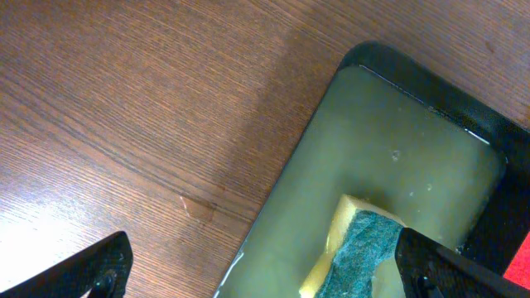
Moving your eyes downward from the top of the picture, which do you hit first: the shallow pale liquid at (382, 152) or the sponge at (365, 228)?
the shallow pale liquid
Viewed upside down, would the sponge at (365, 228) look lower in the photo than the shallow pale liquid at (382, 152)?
no
